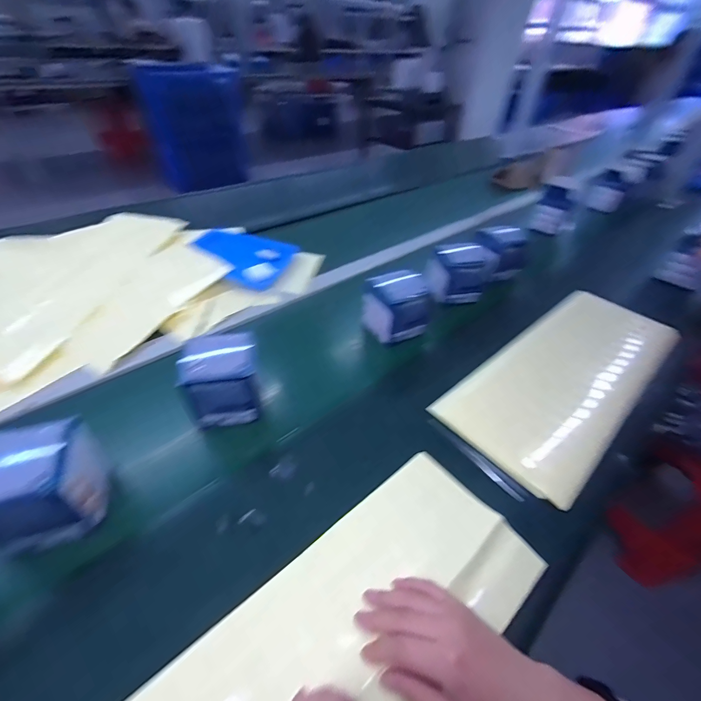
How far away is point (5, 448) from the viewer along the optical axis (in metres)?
0.322

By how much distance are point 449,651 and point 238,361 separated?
1.105 feet

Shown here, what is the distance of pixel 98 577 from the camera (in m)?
0.462

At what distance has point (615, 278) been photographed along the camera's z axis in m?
0.882

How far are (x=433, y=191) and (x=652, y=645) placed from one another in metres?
1.909

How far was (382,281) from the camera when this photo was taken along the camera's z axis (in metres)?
0.563

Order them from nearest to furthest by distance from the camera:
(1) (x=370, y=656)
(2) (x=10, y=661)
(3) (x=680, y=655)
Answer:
(1) (x=370, y=656)
(2) (x=10, y=661)
(3) (x=680, y=655)

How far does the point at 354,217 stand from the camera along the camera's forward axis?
1747 mm

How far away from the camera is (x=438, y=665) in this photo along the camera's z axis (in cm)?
25.0

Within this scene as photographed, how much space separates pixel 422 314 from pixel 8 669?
2.183 ft

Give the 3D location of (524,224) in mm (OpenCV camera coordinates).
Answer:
(516, -374, 1029)

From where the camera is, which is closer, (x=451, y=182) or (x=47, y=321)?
(x=47, y=321)

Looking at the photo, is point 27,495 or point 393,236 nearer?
point 27,495

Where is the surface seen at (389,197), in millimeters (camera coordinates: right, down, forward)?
(174, -676, 1536)

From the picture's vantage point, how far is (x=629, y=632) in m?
1.361

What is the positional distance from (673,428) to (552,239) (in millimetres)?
550

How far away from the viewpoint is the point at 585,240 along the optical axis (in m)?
0.915

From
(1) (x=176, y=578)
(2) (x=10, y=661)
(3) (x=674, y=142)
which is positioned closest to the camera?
(2) (x=10, y=661)

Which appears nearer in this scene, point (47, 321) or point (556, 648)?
point (47, 321)

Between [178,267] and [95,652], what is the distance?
1.953 feet

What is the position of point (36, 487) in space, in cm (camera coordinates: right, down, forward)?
(-26.5, 11.6, 29.3)

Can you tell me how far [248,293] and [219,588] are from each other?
50.4 cm

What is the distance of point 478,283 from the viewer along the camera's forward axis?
0.718 m
